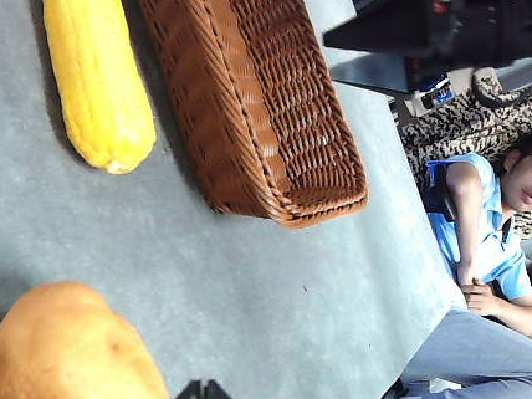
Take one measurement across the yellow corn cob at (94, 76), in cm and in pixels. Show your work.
Real span ≈ 4.2 cm
Endpoints: (58, 85), (135, 68)
Span in pixels = √((135 - 58)² + (85 - 68)²) = 79 px
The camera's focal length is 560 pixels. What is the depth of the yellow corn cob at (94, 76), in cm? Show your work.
Distance from the camera = focal length · real span / span in pixels = 560 · 4.2 / 79 = 29.8 cm
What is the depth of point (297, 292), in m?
0.463
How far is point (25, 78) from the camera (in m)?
0.295
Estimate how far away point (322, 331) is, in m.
0.479
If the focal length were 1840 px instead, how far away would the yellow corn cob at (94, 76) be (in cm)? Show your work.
Distance from the camera = focal length · real span / span in pixels = 1840 · 4.2 / 79 = 97.8 cm
